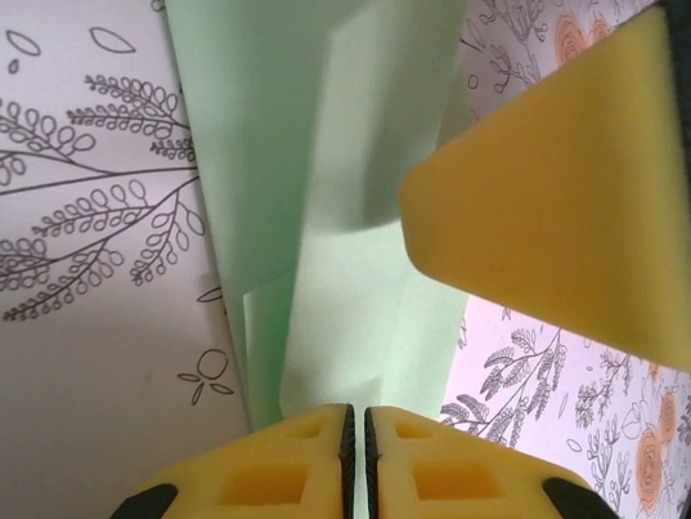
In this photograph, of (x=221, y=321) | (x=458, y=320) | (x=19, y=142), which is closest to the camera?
(x=19, y=142)

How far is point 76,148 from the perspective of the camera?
0.078 m

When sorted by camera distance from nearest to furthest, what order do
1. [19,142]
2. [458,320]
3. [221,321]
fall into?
[19,142]
[221,321]
[458,320]

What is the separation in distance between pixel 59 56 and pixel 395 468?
7.9 cm

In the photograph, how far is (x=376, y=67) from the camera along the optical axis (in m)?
0.103

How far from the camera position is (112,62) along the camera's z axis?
0.082 meters

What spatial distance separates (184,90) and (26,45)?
0.025m

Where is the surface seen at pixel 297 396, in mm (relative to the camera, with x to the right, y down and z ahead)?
(-9, 27, 99)

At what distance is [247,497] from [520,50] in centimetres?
17.4

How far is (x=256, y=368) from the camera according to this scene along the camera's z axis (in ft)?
0.319

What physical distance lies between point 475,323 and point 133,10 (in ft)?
0.388

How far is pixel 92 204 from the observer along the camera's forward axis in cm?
7.9

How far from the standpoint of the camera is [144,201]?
0.085m

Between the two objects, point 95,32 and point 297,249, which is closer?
point 95,32

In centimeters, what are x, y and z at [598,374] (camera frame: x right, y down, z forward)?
(10.8, 4.9, 21.4)

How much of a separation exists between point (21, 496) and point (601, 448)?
0.213 metres

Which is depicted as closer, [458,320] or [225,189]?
[225,189]

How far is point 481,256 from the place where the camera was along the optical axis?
64mm

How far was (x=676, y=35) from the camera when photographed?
0.146ft

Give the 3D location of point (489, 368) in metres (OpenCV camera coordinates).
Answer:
(0.044, 0.034, 0.155)

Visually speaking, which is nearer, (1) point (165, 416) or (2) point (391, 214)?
(1) point (165, 416)

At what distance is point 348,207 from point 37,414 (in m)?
0.062

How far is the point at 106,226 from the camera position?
8.0cm
